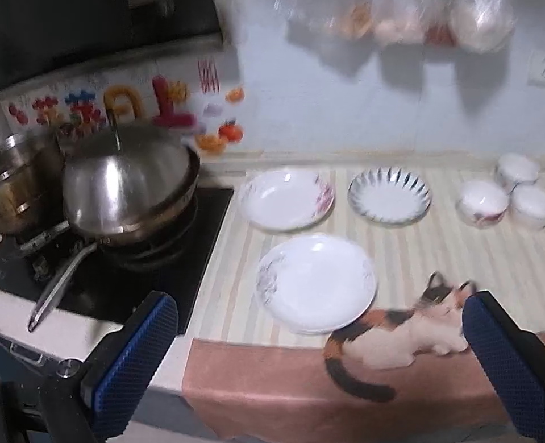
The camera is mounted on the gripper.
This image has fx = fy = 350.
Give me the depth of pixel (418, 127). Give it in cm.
73.7 cm
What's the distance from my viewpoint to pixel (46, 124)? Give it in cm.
91.7 cm
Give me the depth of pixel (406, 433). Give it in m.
0.508 m
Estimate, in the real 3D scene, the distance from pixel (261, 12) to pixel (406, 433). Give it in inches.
34.0 in
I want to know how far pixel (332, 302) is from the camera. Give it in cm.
60.0 cm
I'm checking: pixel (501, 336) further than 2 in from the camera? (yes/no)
yes
